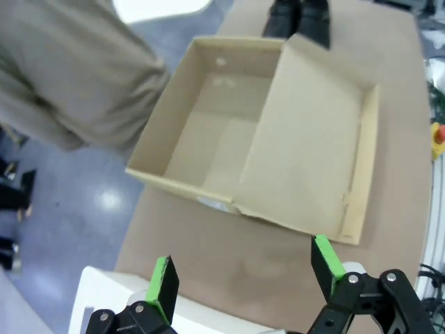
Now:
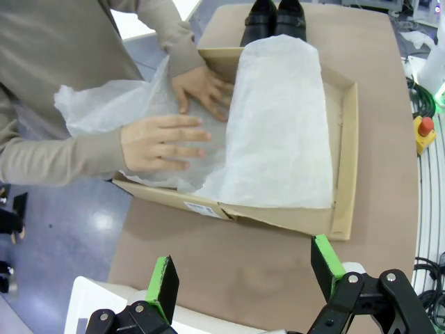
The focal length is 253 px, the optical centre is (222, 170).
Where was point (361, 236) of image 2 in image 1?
[370, 241]
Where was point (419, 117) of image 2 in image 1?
[436, 123]
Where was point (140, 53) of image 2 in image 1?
[156, 35]
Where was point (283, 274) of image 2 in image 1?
[291, 273]
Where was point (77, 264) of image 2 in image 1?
[83, 243]
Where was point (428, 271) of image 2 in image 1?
[430, 279]
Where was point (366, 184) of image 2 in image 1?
[380, 189]
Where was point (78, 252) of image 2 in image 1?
[85, 232]
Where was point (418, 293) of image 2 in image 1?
[419, 298]
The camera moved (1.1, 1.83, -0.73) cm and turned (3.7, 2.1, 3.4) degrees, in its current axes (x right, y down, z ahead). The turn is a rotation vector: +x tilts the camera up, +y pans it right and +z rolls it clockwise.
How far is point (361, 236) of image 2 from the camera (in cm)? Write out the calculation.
Match in image 1: (370, 241)
Lens distortion: too large to triangulate
Depth by eye ≈ 39.6 cm
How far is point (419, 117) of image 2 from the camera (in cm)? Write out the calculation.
Match in image 1: (436, 123)
Lens distortion: too large to triangulate
Depth by eye ≈ 52.6 cm
